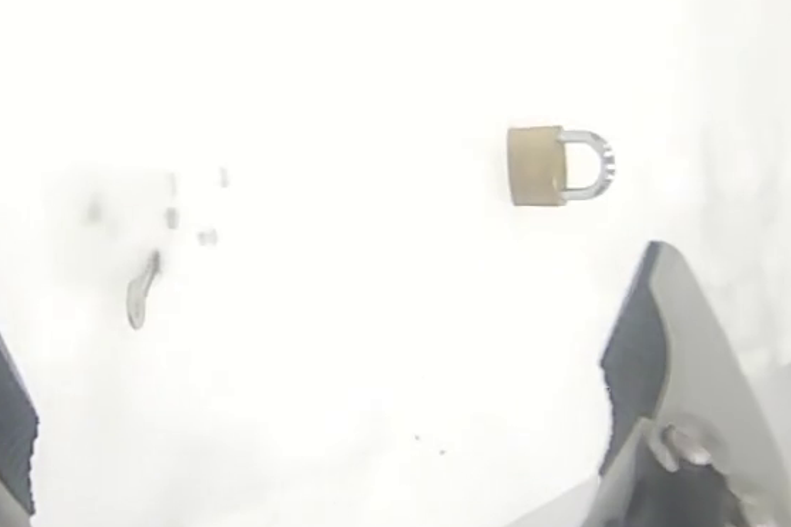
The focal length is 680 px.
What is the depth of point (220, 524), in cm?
30.1
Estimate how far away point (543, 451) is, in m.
0.418
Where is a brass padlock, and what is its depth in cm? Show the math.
Position in the image: (537, 151)
Edge pixels: (560, 128), (560, 205)
Apparent size = 205 − 128 = 77 px
Real size ≈ 4.2 cm
Distance = focal length × real size / apparent size = 680 × 4.2 / 77 = 37.1 cm
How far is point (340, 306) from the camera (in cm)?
33.0
